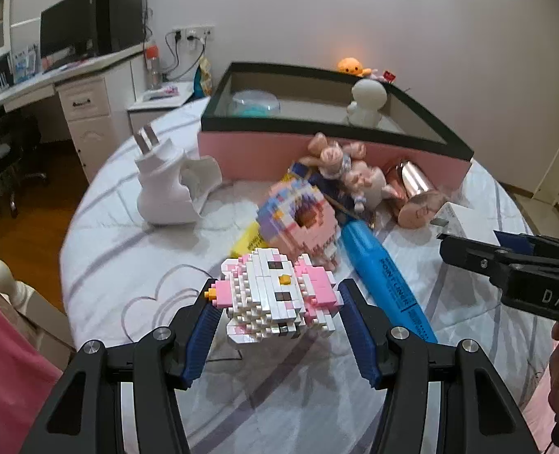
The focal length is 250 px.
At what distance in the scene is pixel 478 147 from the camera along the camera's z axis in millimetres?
1537

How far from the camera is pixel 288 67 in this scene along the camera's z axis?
0.344m

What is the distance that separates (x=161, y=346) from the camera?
6.7 cm

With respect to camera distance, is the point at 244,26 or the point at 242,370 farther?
the point at 244,26

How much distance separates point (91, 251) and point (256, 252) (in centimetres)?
13.0

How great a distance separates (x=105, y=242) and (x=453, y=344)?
25.2cm

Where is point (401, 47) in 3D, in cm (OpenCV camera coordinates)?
(72.9, -105.5, 108.6)

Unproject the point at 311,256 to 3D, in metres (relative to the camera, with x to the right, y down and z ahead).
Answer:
(0.019, 0.018, 0.147)

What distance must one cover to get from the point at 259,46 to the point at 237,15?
0.230 m

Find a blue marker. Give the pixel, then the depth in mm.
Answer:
(387, 281), 144 mm

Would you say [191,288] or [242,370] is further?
[191,288]

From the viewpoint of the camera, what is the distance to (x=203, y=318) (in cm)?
8.7

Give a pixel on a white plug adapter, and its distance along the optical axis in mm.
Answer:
(170, 191), 150 mm

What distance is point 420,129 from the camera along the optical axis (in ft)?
0.989

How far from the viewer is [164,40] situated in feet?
3.390

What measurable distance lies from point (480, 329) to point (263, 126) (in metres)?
0.231

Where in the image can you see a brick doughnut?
(297, 216)

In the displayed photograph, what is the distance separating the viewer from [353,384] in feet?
0.363

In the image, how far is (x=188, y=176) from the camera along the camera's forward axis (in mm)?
156
